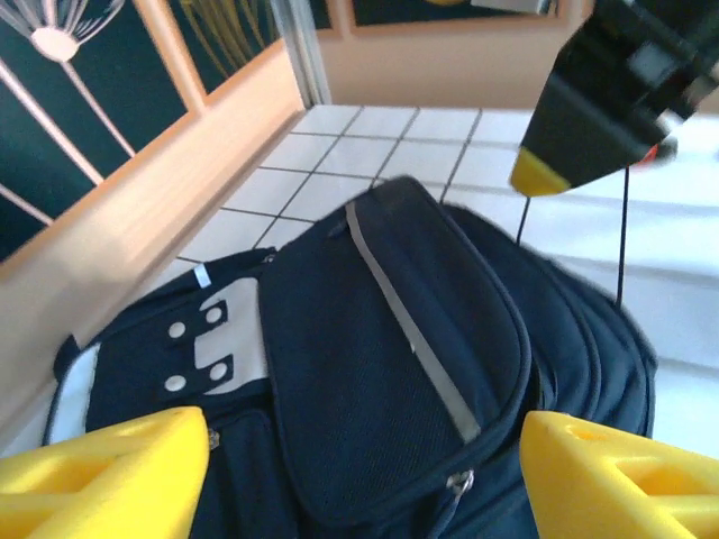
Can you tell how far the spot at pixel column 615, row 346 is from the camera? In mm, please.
About 257 millimetres from the camera.
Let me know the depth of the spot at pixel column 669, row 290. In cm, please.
About 40.1 centimetres from the camera.
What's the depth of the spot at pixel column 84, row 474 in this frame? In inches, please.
It's roughly 2.8 inches from the lens.
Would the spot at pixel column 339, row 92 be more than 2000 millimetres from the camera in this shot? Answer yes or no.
No
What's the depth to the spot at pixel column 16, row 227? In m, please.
Somewhere near 0.436 metres.
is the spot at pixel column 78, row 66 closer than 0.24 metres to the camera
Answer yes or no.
No
